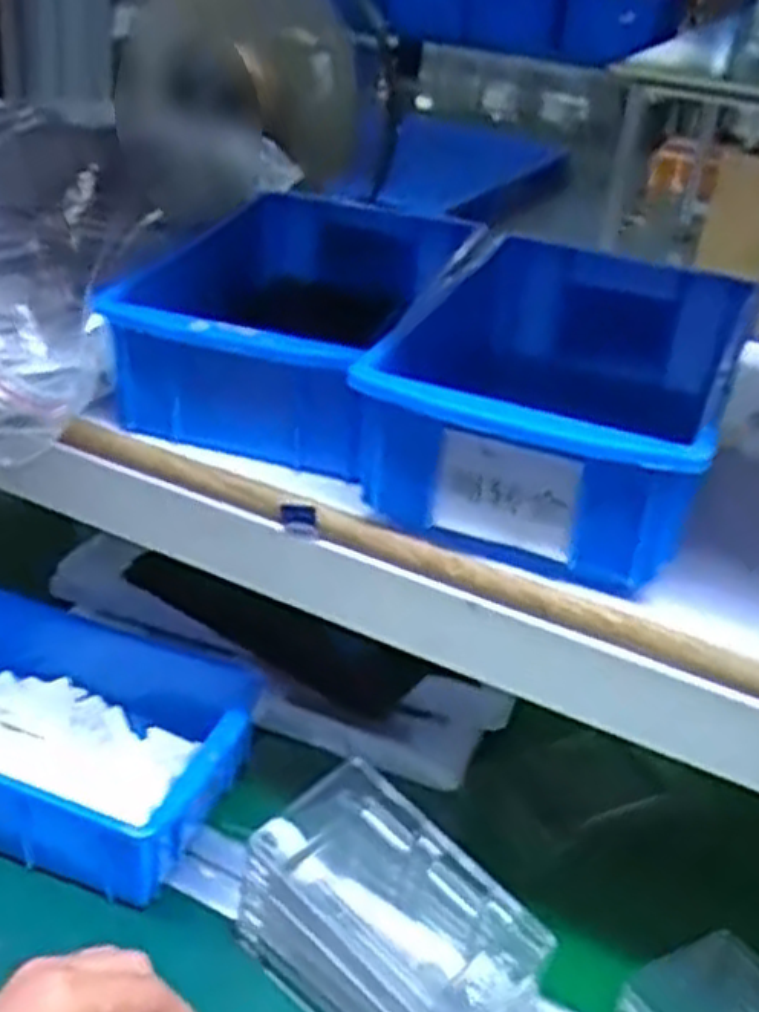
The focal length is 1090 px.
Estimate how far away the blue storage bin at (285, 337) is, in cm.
53.0
